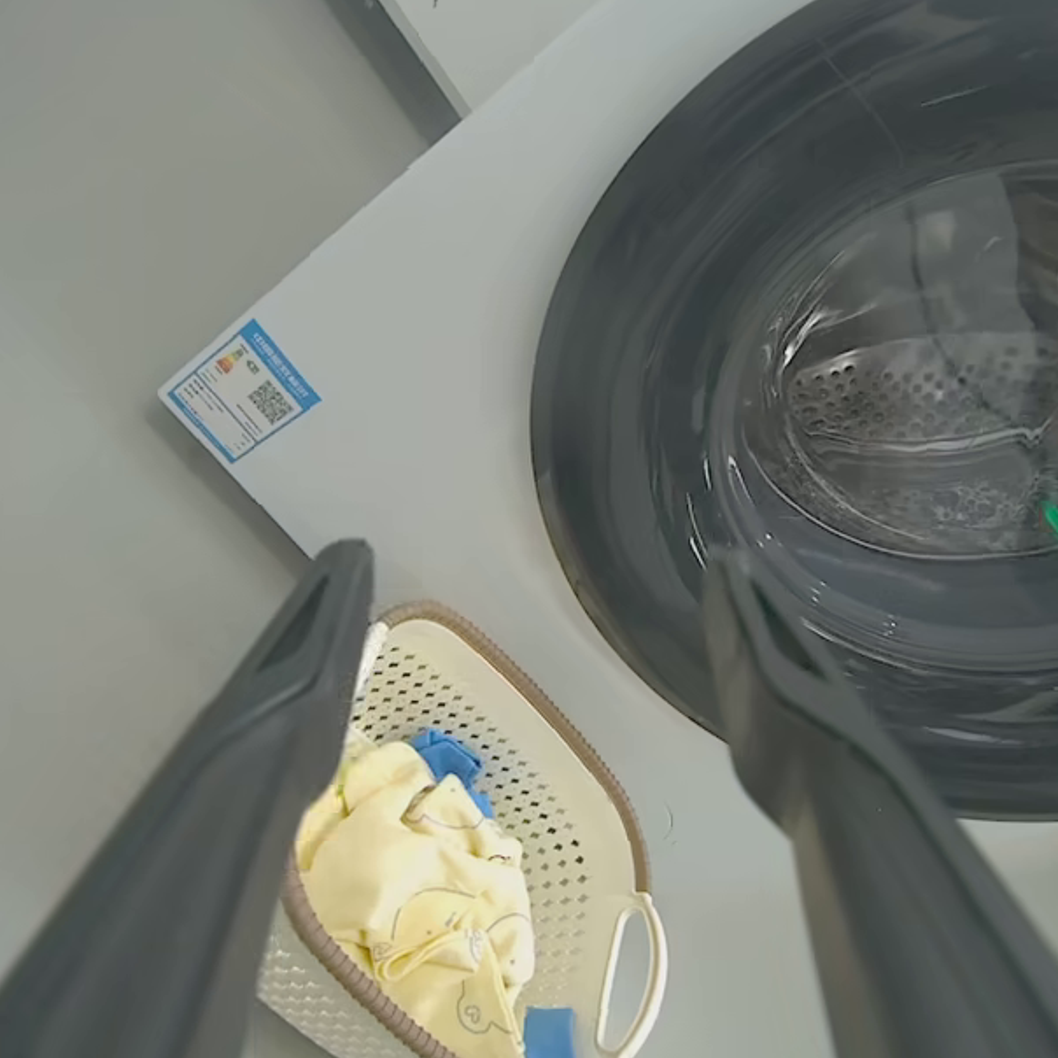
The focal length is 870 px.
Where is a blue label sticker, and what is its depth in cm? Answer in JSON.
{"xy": [242, 394], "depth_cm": 57.6}
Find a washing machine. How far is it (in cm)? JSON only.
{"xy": [1020, 267], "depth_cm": 44.1}
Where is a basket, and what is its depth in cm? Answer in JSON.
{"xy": [444, 684], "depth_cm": 59.9}
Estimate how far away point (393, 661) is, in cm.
58.9
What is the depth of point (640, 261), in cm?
42.7
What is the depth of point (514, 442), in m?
0.533
